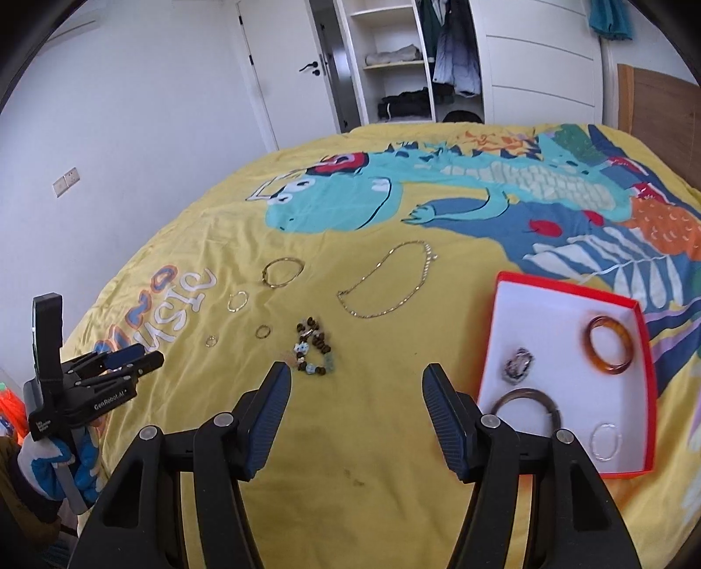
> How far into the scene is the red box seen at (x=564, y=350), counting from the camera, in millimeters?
Roughly 226 mm.
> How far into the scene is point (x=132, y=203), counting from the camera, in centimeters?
About 114.7 cm from the camera.
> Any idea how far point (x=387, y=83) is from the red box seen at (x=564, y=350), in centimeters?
Roughly 189.1 cm.
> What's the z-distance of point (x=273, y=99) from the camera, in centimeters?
Roughly 170.0 cm from the viewpoint.
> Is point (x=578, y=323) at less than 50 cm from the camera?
yes
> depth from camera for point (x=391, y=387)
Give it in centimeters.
I'd estimate 25.2 cm.
